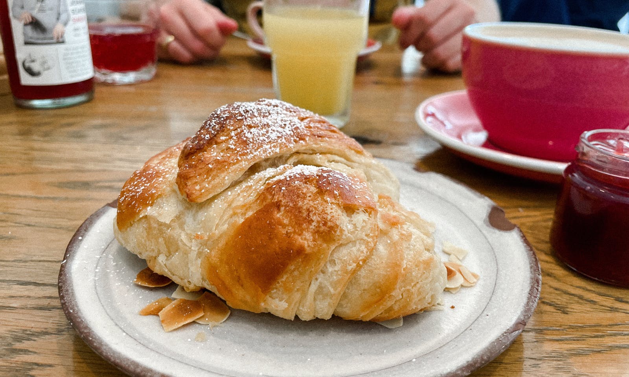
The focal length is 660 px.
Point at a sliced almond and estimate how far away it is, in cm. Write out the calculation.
Position in the image: (180, 313)
Edge pixels: (160, 320), (203, 304)
Apparent size = sqrt((203 - 160)^2 + (320 - 304)^2) = 46 px
Physical size ≈ 2.0 cm
Depth = focal length * physical size / apparent size = 660 * 2.0 / 46 = 28.7 cm
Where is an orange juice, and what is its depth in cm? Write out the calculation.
Position in the image: (314, 55)
Edge pixels: (302, 6), (333, 122)
Apparent size = sqrt((333 - 302)^2 + (122 - 6)^2) = 120 px
Physical size ≈ 9.7 cm
Depth = focal length * physical size / apparent size = 660 * 9.7 / 120 = 53.3 cm
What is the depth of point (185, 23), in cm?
73.2
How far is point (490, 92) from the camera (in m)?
0.449
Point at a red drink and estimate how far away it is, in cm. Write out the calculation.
Position in the image: (122, 46)
Edge pixels: (92, 45), (156, 48)
Apparent size = sqrt((156 - 92)^2 + (48 - 45)^2) = 64 px
Physical size ≈ 6.0 cm
Depth = focal length * physical size / apparent size = 660 * 6.0 / 64 = 61.9 cm
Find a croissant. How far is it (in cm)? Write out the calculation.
Position in the image: (280, 220)
Edge pixels: (131, 177), (443, 268)
Apparent size = sqrt((443 - 131)^2 + (268 - 177)^2) = 325 px
Physical size ≈ 14.7 cm
Depth = focal length * physical size / apparent size = 660 * 14.7 / 325 = 29.9 cm
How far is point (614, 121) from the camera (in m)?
0.425
